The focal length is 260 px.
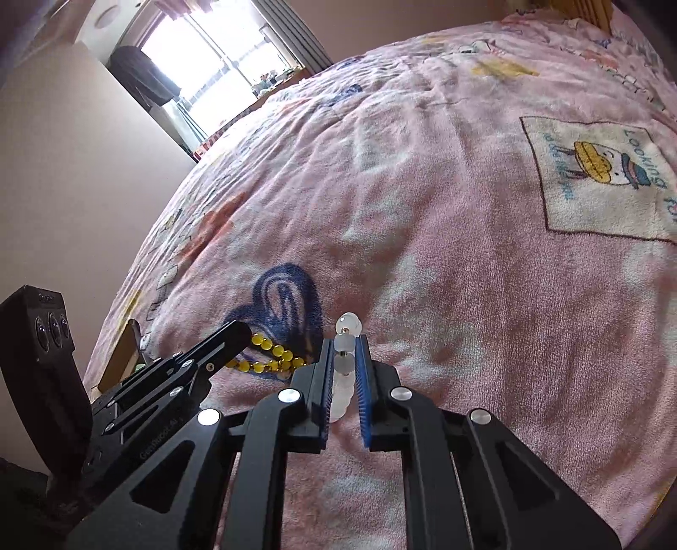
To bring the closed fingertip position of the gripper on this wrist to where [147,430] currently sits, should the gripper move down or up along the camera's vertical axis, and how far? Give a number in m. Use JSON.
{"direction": "down", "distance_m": 0.022}

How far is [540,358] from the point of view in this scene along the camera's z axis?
0.328ft

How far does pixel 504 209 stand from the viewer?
148 millimetres

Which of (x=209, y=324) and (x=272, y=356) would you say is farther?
(x=209, y=324)

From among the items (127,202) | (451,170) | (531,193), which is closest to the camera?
(531,193)

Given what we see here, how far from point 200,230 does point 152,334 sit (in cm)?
19.9

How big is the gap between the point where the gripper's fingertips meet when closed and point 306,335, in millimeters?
67

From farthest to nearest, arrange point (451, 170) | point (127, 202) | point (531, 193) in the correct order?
point (127, 202) → point (451, 170) → point (531, 193)

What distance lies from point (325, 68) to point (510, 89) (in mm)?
2179

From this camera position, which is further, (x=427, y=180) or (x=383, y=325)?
(x=427, y=180)

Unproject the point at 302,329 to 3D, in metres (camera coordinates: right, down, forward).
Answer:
(-0.029, 0.039, 0.194)

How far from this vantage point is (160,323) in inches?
12.35

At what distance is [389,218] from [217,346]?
15.5 centimetres

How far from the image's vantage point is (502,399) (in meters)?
0.105

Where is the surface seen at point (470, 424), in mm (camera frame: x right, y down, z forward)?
(38, 43, 61)

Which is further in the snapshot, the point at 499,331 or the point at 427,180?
the point at 427,180

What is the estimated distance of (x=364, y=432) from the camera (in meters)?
0.071

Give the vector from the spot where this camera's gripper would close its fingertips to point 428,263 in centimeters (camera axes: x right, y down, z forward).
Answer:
(5.6, -4.6, 3.4)

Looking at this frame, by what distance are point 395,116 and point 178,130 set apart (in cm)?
294.7

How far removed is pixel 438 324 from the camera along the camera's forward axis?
0.144 meters

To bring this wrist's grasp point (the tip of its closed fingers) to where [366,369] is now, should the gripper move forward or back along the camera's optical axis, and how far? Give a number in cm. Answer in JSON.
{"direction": "back", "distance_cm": 3.6}

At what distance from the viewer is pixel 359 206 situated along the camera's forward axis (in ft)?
0.743

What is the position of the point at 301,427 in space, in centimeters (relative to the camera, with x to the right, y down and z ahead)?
(-1.2, 4.5, 6.9)

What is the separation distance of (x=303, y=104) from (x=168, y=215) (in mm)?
533

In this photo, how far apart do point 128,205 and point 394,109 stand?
5.935 feet

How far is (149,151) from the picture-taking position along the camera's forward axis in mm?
1389

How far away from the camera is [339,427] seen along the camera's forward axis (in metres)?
0.144
